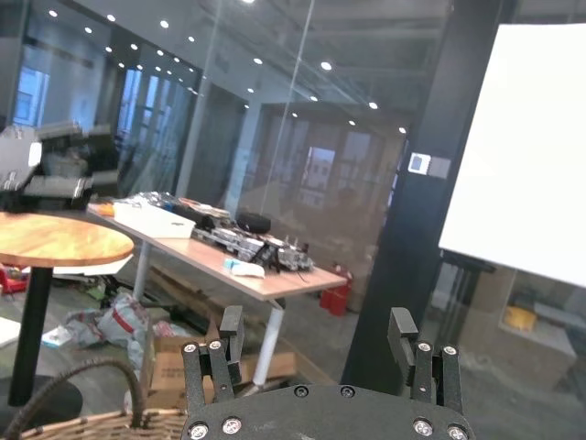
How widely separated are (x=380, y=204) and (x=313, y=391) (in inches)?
73.64

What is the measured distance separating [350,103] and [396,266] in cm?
105.8

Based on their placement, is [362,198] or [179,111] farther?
[179,111]

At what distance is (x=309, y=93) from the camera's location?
2394 millimetres

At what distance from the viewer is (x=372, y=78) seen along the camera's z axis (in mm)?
2101

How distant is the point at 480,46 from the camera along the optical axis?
1.544m

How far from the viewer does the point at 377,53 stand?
209.2 centimetres

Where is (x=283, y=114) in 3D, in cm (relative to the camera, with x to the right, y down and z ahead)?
(-6.8, -75.7, 254.0)

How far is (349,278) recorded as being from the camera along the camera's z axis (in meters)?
1.945

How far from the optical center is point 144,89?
3.494m

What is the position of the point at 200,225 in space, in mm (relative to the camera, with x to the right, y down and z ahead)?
(-486, 20, 1891)

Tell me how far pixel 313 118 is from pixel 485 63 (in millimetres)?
1083

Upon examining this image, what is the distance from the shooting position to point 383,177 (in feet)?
6.481

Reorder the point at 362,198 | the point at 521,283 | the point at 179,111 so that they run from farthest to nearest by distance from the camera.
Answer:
the point at 179,111, the point at 362,198, the point at 521,283

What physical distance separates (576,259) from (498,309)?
1.113 feet

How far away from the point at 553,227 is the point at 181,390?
1.604m

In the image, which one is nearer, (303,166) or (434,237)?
(434,237)

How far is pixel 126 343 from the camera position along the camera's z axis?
1.985 meters

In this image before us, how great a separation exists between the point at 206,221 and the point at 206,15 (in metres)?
2.160

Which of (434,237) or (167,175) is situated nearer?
(434,237)

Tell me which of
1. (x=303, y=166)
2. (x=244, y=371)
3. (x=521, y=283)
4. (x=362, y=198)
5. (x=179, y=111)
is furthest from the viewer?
(x=179, y=111)

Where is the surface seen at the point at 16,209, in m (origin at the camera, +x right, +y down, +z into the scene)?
(-0.192, -0.009, 0.249)

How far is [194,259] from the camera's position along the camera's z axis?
1483 mm
